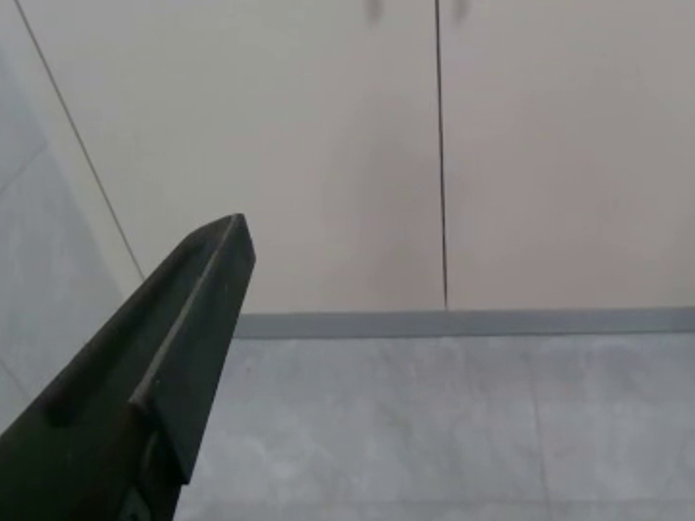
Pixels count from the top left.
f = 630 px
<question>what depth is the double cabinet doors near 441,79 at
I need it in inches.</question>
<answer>24.7 inches, roughly.</answer>
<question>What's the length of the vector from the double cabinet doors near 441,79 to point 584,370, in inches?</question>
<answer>I get 20.2 inches.</answer>
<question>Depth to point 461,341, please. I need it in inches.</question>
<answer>Maybe 38.7 inches.</answer>
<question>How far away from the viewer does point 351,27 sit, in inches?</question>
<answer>It's 23.7 inches away.</answer>
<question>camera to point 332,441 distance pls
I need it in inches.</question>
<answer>It's about 33.9 inches away.</answer>
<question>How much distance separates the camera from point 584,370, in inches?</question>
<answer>The camera is 35.4 inches from point 584,370.</answer>
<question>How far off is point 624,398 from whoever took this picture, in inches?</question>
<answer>Point 624,398 sits about 33.3 inches away.</answer>
